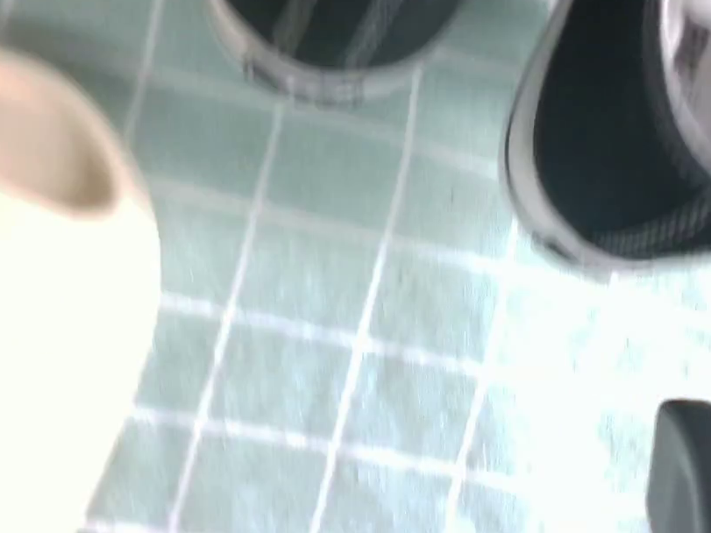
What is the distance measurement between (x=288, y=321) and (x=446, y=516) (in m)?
0.091

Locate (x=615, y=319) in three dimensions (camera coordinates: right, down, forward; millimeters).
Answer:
(100, 20, 303)

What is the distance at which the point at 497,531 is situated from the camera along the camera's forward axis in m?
0.290

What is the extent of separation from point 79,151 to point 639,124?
0.166 metres

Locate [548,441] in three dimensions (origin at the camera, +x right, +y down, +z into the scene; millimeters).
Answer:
(72, 65, 296)

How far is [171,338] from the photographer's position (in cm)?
27.3

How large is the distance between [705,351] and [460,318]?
0.101m

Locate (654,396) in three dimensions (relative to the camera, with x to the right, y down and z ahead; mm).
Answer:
(115, 50, 305)

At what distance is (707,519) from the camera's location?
0.291 feet

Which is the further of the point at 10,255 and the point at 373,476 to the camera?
the point at 373,476

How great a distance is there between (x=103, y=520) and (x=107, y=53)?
15.7cm

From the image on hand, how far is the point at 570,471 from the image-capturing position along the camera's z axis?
0.297 meters

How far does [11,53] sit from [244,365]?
0.427 feet

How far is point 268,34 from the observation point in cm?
18.1

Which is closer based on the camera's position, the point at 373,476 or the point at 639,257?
the point at 639,257

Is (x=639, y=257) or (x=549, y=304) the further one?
(x=549, y=304)

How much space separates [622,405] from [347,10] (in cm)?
20.5

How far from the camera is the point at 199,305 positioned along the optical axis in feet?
0.903

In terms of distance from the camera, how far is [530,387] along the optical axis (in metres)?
0.296

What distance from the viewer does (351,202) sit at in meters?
0.287

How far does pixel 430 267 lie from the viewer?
0.954 ft
